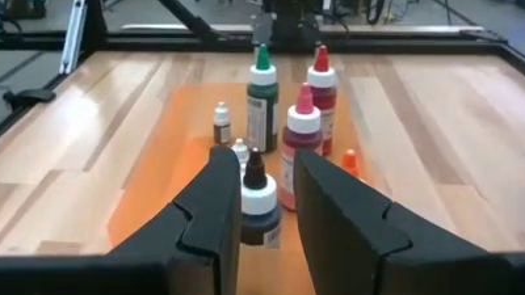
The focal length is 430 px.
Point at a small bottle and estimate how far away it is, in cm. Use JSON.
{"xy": [260, 207], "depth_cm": 26.3}
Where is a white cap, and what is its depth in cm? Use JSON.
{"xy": [222, 113], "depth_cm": 48.3}
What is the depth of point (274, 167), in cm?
45.2
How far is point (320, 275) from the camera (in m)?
0.085
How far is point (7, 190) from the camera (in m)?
0.427
